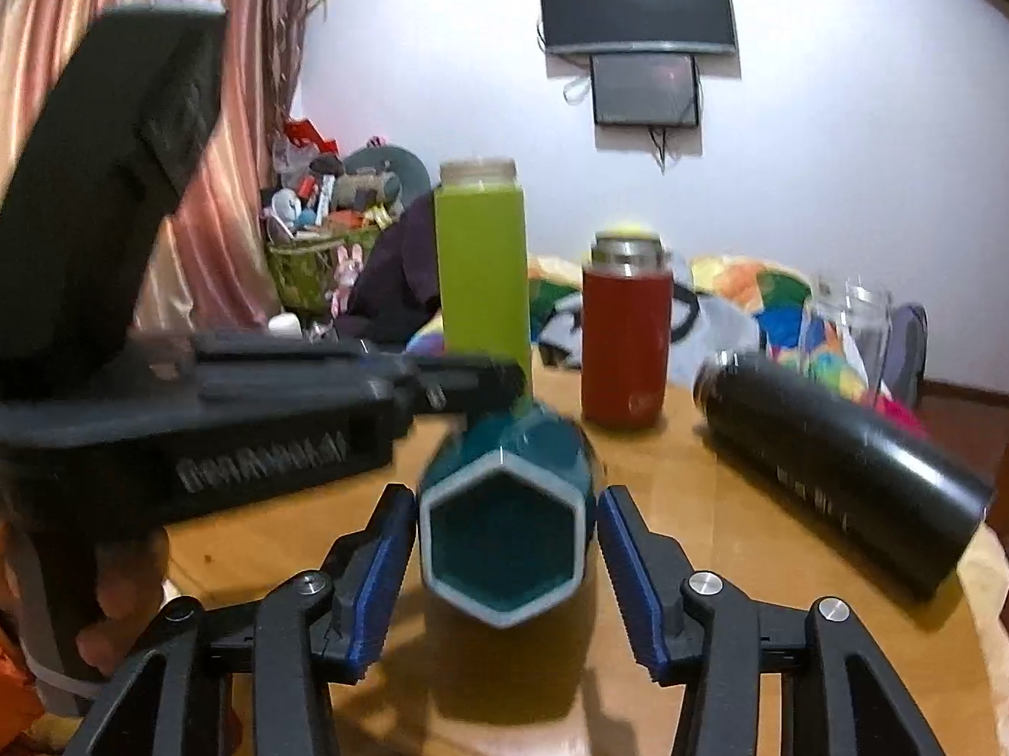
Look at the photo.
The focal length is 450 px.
The teal cup is the goal; which way does the green bottle move relative to the camera: farther or closer?

closer

Does the teal cup span more than 8.2 cm in width?

no

Is the red flask narrow enough to fit between gripper fingers that open to 10 cm?

yes

Toward the green bottle in the image: is the teal cup moved up or down?

up

Does the teal cup have to move farther from or closer to the camera to get to the red flask?

farther

The red flask stays where it is. Does the teal cup need to move up or down in the image to get there?

up

